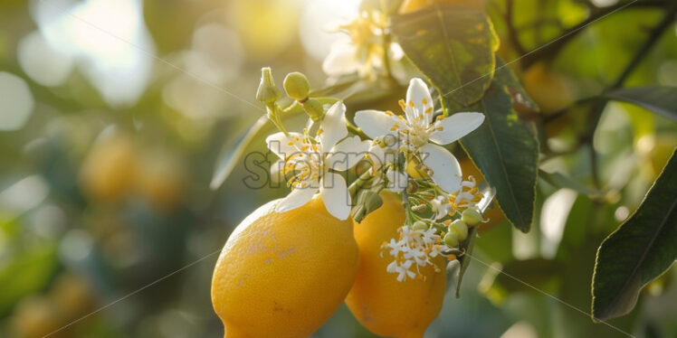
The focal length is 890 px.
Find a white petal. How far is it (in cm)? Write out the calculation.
Position in the image: (456, 126)
Opposite edges: (430, 138), (483, 115)
Span in the image = √((483 - 430)² + (138 - 115)²) = 58 px
Actual span ≈ 2.3 cm
Depth = focal length · actual span / span in the image = 890 · 2.3 / 58 = 35.3 cm
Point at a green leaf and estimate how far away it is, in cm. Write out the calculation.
Position in the image: (504, 151)
Opposite edges: (497, 71), (524, 230)
Span in the image = √((524 - 497)² + (230 - 71)²) = 161 px
Actual span ≈ 6.5 cm
Depth = focal length · actual span / span in the image = 890 · 6.5 / 161 = 35.9 cm
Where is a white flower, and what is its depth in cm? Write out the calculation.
Position in the image: (424, 132)
Opposite edges: (361, 110), (460, 165)
Span in the image = √((460 - 361)² + (165 - 110)²) = 113 px
Actual span ≈ 4.4 cm
Depth = focal length · actual span / span in the image = 890 · 4.4 / 113 = 34.7 cm
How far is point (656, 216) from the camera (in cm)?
34.7
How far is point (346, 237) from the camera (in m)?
0.345
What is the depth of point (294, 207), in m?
0.343
